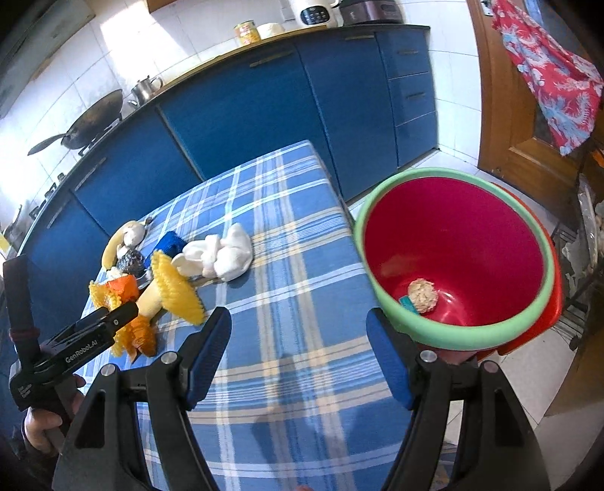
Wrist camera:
Estimate, in the real 3D scene, the distance from the spot at pixel (386, 415) to the spot at pixel (245, 424). Use mm.
About 104 mm.
which is deeper the spot at pixel (305, 329) or the spot at pixel (219, 127)
The spot at pixel (219, 127) is more distant.
Determine whether the spot at pixel (245, 424) is positioned at a distance of less than 300 mm from the camera. True or false?
True
Depth of the spot at pixel (255, 116) minus depth of the spot at pixel (136, 374)? Use mm.
565 mm.
